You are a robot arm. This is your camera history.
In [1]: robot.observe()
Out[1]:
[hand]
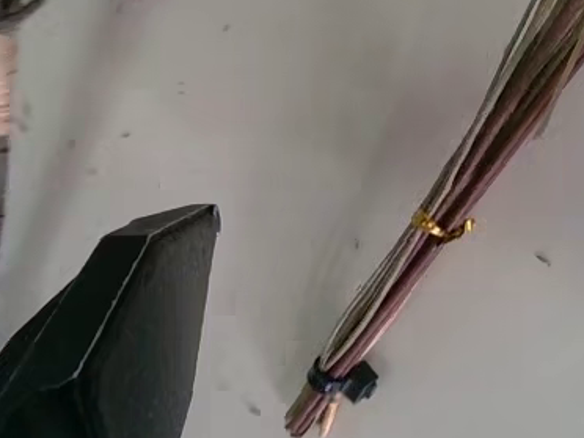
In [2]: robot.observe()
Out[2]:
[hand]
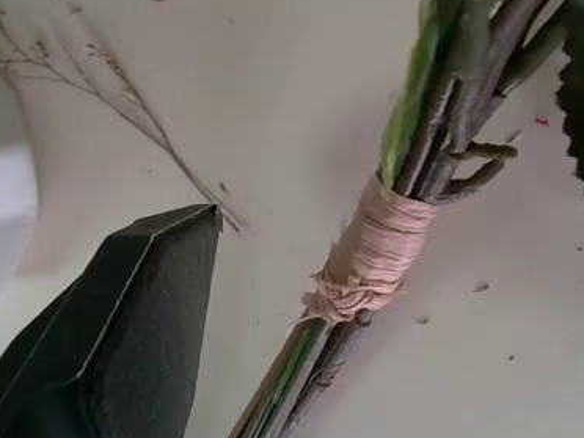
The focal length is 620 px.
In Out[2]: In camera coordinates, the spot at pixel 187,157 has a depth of 0.14 m.
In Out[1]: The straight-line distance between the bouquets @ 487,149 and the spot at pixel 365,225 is 0.04 m.
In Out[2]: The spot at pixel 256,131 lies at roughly 0.13 m from the camera.
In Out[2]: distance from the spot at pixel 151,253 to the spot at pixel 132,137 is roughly 0.07 m
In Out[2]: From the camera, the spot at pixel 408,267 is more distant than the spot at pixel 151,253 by 0.04 m.
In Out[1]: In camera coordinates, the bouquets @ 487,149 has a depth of 0.12 m.
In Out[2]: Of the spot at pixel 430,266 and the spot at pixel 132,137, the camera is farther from the spot at pixel 132,137.
